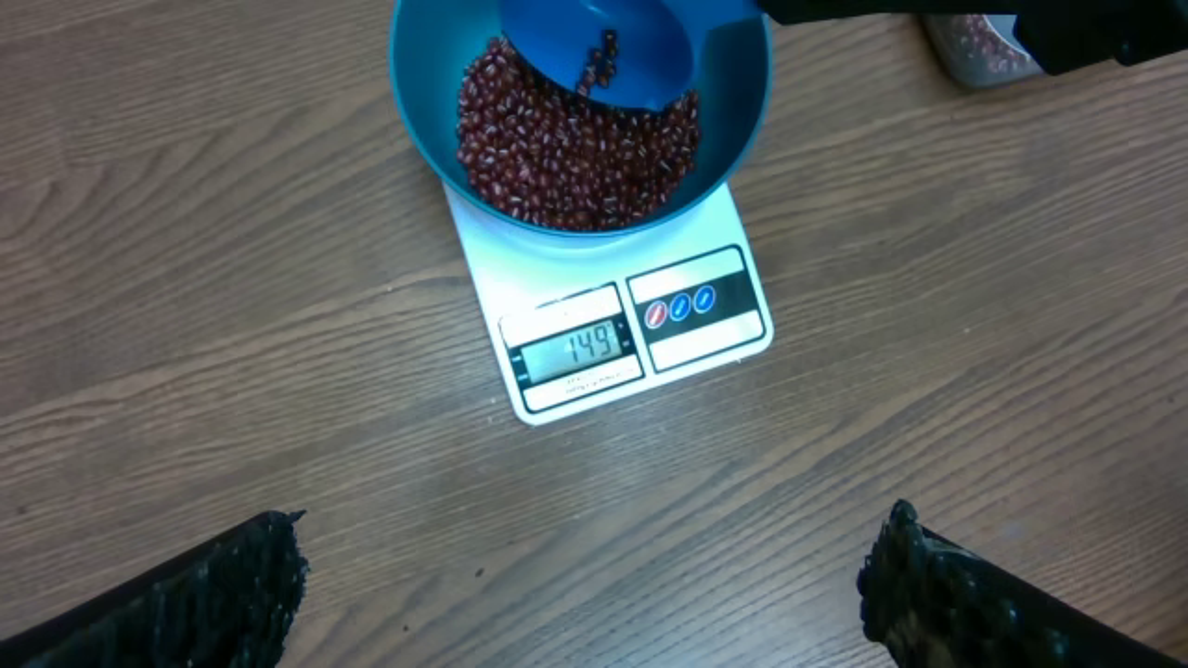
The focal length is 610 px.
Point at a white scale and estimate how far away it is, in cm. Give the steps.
Position in the image: (624, 312)
Edge pixels: (483, 309), (742, 230)
Size in pixels = sqrt((742 - 483)**2 + (309 - 230)**2) = 271 px
Real size ~ 15.2 cm
Depth = focal length * real size / size in pixels = 610 * 15.2 / 271 = 34.2 cm
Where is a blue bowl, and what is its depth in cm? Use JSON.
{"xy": [442, 28], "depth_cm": 29.2}
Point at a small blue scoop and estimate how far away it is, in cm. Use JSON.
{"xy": [554, 28], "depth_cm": 27.8}
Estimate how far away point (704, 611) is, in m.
0.339
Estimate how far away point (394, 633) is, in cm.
32.8
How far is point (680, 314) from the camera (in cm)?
33.9
